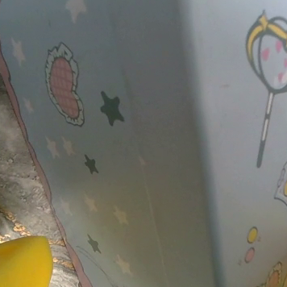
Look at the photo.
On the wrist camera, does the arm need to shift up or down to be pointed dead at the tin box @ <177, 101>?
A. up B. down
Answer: A. up
